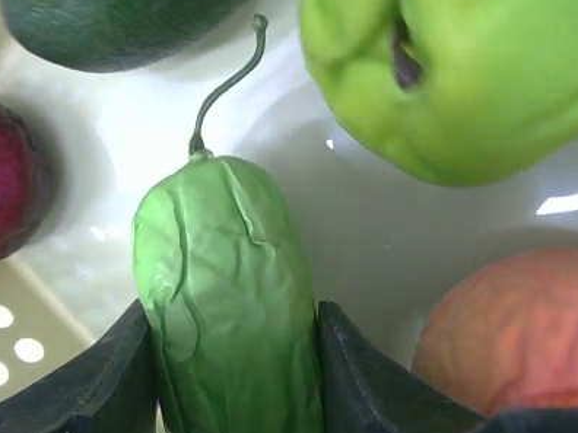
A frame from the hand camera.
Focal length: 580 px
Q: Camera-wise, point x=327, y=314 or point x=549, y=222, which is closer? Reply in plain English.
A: Point x=327, y=314 is nearer the lens.
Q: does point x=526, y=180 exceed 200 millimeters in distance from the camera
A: no
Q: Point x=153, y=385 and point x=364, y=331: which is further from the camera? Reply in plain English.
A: Point x=364, y=331 is more distant.
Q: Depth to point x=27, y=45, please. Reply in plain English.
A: I'd estimate 130 millimeters.
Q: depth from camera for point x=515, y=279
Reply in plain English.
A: Its depth is about 124 millimeters.
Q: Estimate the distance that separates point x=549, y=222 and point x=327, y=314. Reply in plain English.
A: They're about 65 millimeters apart.
